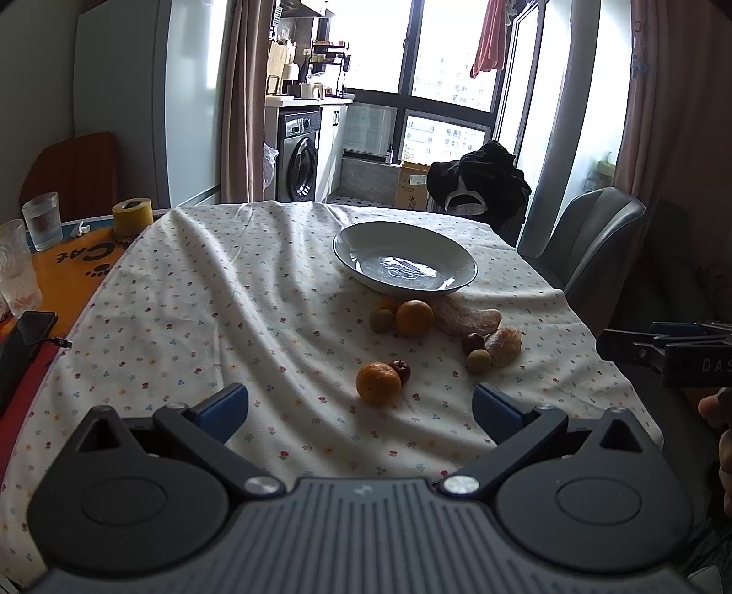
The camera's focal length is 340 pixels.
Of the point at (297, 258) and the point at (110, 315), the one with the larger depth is the point at (297, 258).
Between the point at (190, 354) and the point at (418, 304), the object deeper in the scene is the point at (418, 304).
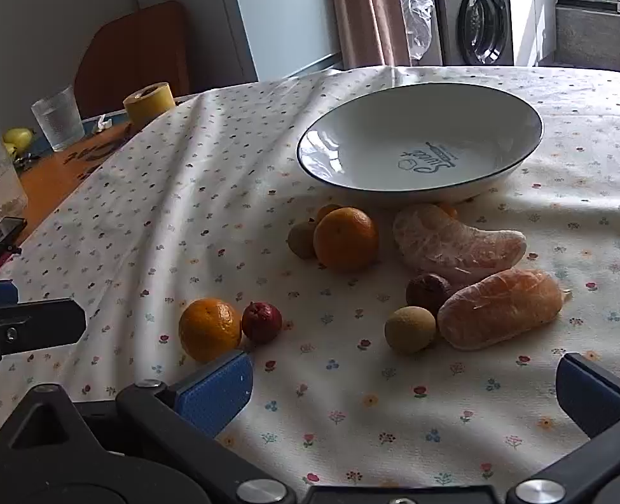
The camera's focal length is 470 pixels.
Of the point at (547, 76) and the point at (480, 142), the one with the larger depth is the point at (547, 76).
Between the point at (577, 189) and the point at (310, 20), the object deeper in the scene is the point at (310, 20).
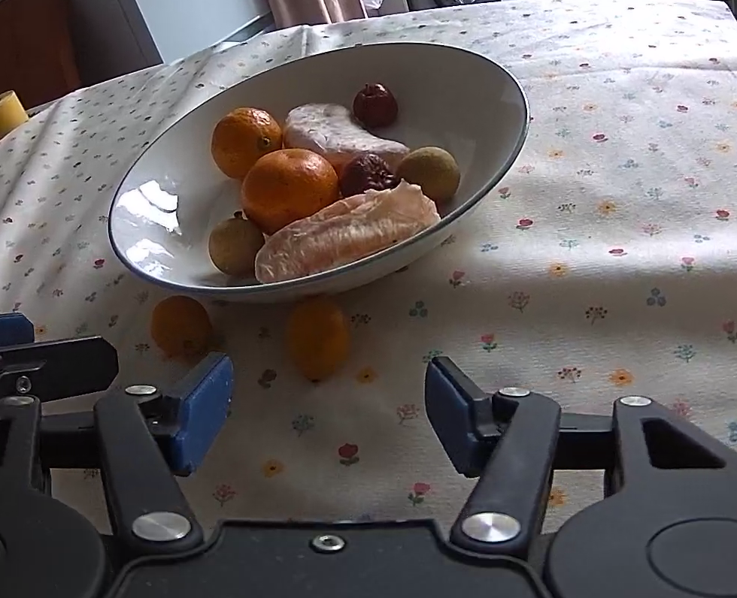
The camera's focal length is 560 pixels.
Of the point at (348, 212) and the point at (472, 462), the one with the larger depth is the point at (348, 212).
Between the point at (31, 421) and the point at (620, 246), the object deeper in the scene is the point at (620, 246).
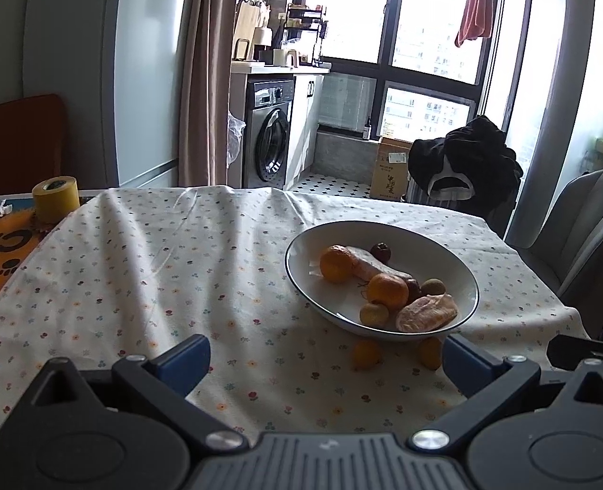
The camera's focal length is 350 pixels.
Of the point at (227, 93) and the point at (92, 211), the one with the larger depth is the point at (227, 93).
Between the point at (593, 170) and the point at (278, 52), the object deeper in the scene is the point at (278, 52).
